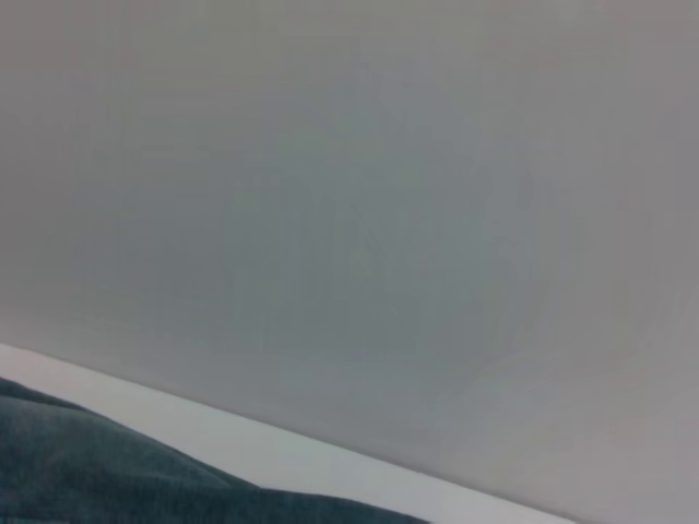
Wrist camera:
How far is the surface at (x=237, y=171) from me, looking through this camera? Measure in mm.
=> Looks like 307 millimetres.
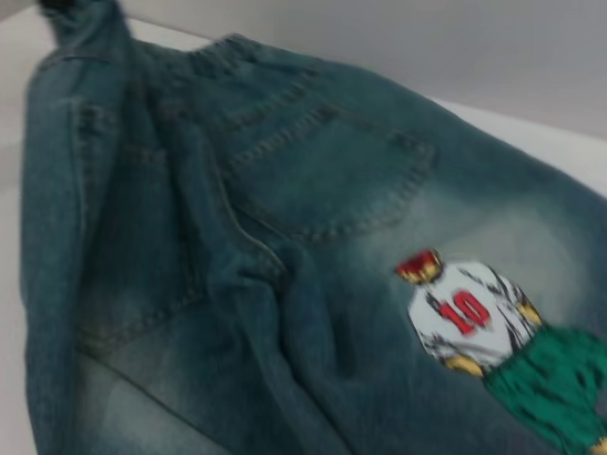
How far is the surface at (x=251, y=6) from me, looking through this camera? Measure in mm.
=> Looks like 572 millimetres.
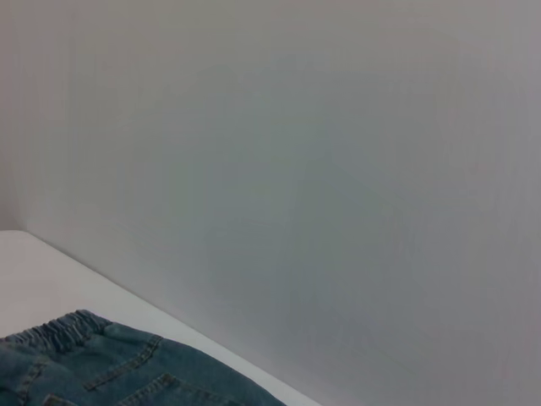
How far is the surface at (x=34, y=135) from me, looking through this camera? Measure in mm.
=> Looks like 817 millimetres.
